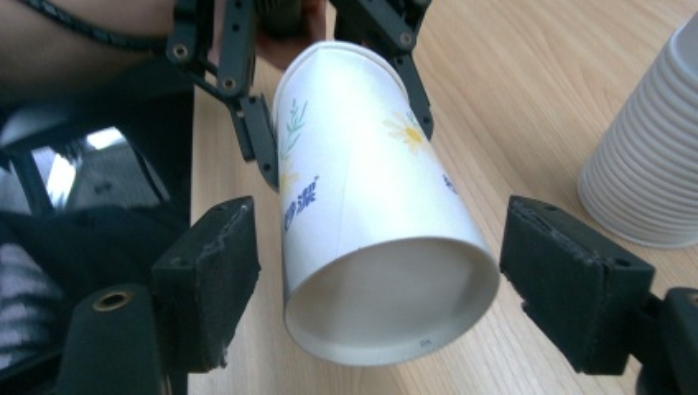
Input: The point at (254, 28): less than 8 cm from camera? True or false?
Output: false
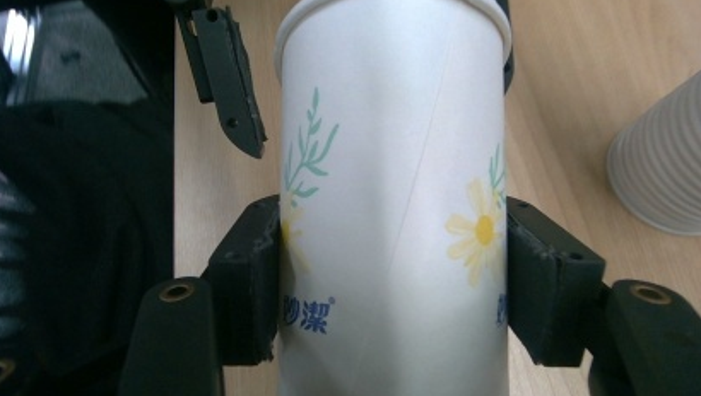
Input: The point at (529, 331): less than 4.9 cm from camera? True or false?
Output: false
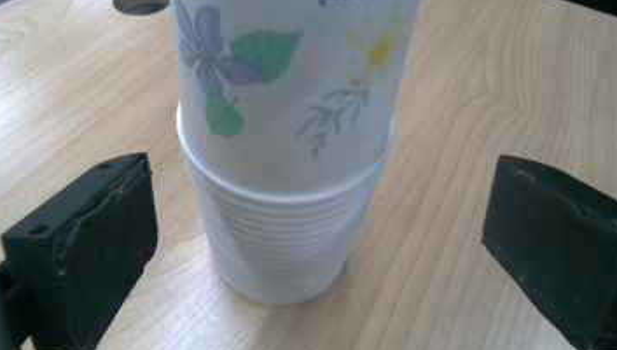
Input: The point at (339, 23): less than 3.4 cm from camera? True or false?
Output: false
